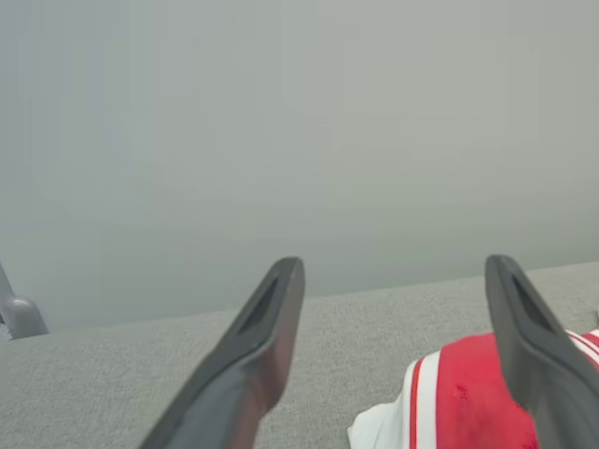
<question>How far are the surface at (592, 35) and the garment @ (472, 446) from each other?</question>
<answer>55.5 cm</answer>
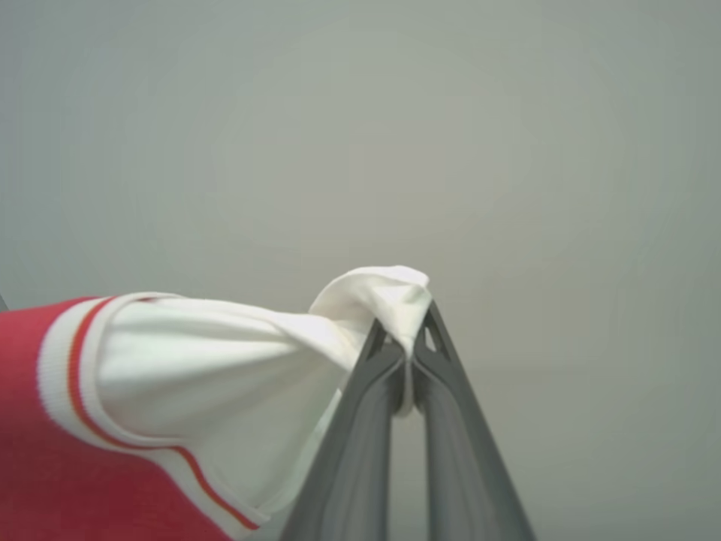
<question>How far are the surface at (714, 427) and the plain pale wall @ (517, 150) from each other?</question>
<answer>39.2 cm</answer>
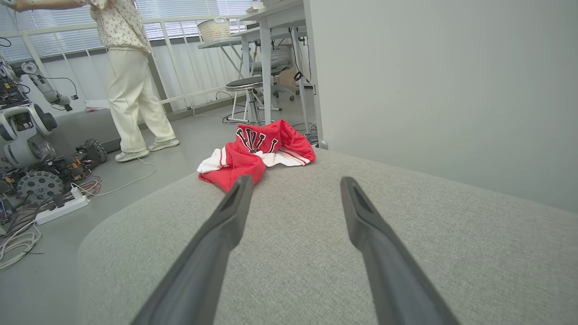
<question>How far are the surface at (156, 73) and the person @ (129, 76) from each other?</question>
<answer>124.1 cm</answer>
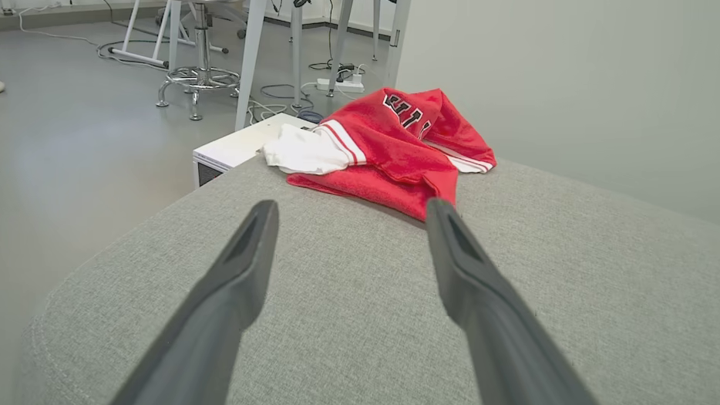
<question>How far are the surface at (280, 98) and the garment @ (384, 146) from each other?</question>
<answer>138.8 cm</answer>
